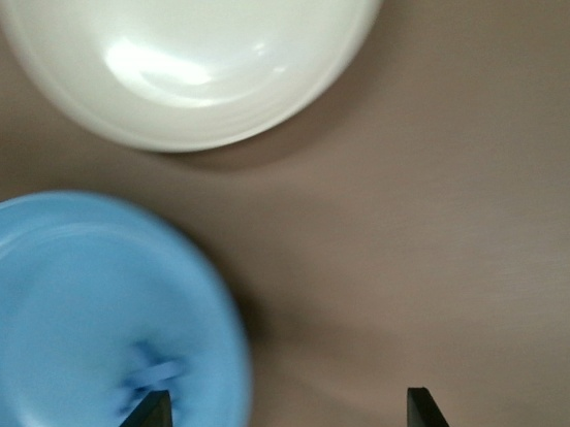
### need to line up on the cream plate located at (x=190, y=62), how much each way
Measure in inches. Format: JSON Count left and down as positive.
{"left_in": 2.5, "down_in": -6.4}

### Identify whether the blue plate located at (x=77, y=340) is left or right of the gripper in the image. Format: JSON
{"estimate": "left"}

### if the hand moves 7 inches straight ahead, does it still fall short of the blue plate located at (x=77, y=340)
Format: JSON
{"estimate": false}

